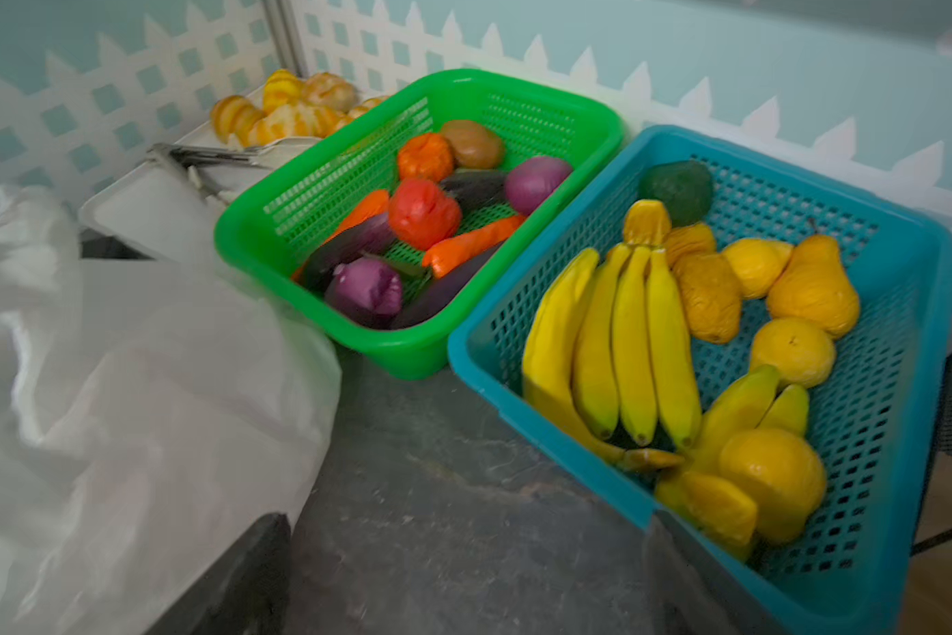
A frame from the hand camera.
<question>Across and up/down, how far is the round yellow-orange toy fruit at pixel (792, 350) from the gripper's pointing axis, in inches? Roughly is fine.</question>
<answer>10 in right; 5 in down.</answer>
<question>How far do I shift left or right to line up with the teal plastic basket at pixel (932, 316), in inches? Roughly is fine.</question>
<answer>13 in right.</answer>
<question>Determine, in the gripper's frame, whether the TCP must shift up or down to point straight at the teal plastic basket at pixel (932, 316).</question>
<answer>Down.</answer>
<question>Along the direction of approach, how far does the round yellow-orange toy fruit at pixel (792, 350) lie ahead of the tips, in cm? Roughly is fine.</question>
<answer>24 cm.</answer>
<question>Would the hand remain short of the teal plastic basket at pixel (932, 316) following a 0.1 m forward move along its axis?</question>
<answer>Yes.</answer>
